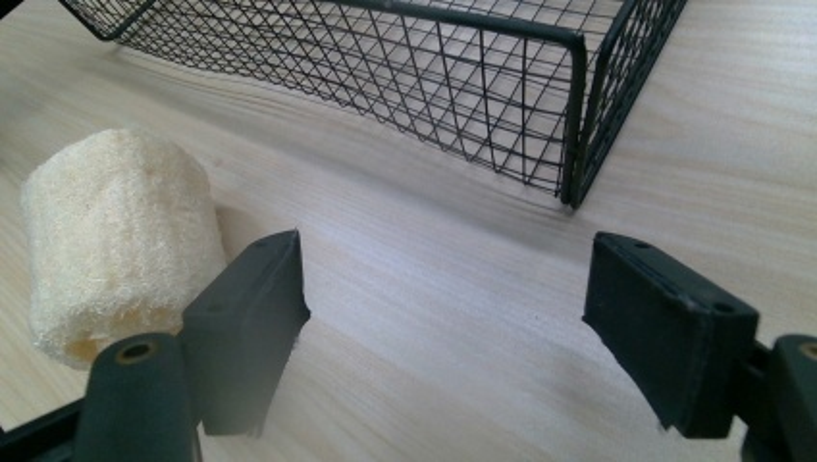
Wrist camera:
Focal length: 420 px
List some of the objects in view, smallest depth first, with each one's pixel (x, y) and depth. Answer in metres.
beige loofah sponge: [122, 230], 0.139 m
black wire basket: [536, 93], 0.193 m

